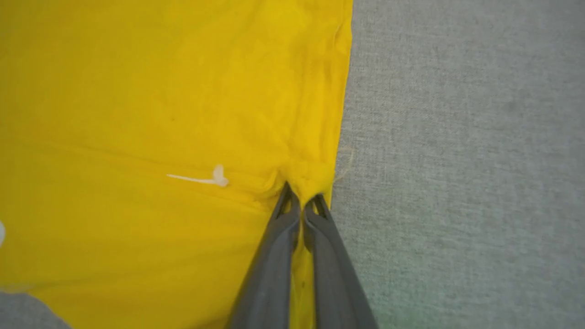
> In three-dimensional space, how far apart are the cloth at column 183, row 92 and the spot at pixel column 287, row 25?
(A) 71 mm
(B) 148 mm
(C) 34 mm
(A)
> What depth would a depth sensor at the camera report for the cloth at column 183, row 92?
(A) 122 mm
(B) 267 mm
(A)
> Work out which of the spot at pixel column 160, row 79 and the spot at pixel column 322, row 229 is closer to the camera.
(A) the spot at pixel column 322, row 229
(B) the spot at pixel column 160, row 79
(A)
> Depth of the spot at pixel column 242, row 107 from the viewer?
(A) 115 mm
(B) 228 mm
(A)
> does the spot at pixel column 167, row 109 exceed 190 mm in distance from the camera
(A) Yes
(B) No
(B)
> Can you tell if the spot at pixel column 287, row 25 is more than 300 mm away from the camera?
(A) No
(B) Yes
(A)
